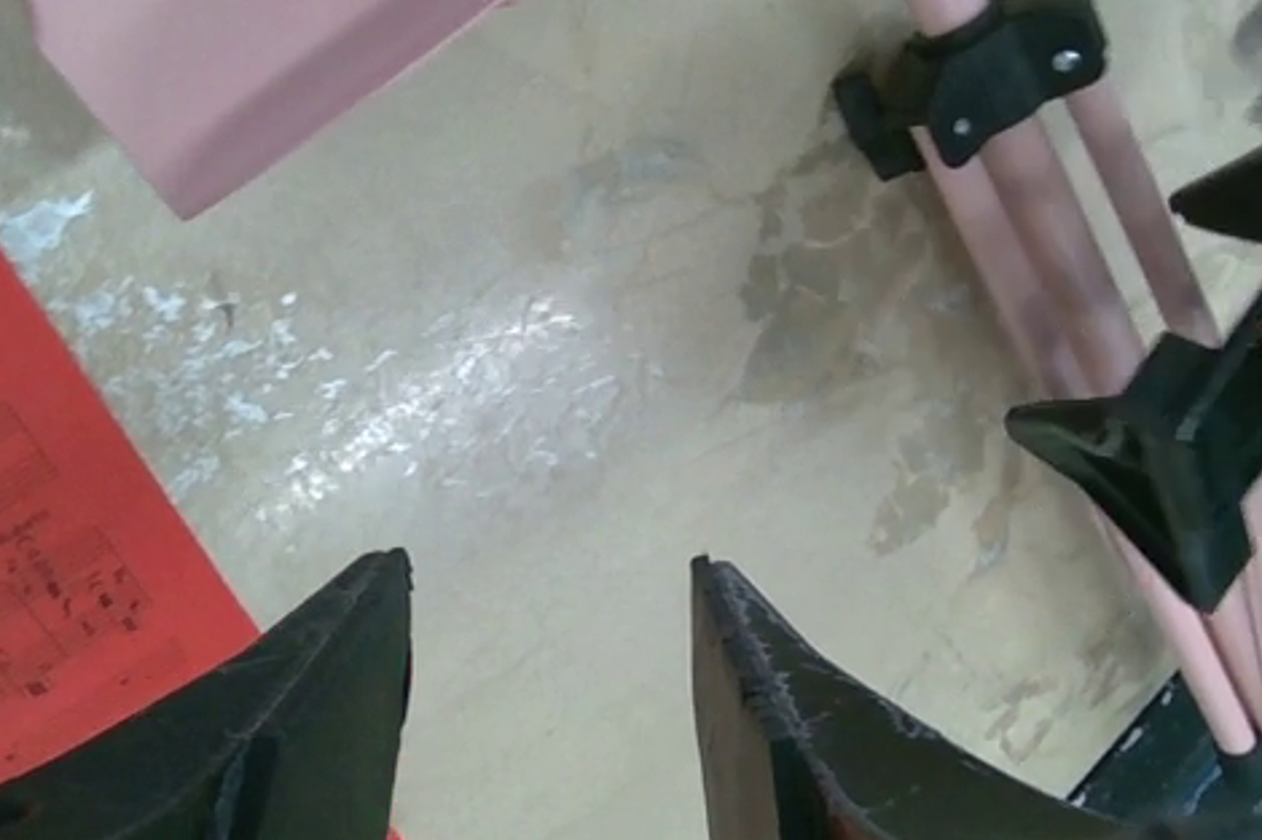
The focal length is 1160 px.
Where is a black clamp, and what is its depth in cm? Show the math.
Location: (973, 79)
Edges: (854, 144), (1096, 21)
Size in the image = √((1096 - 854)² + (144 - 21)²) = 271 px
Actual size ≈ 7.2 cm
Depth = focal length · actual size / size in the image = 1160 · 7.2 / 271 = 30.8 cm
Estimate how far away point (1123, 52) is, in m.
0.405
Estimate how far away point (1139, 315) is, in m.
0.442
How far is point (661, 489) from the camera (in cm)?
34.1
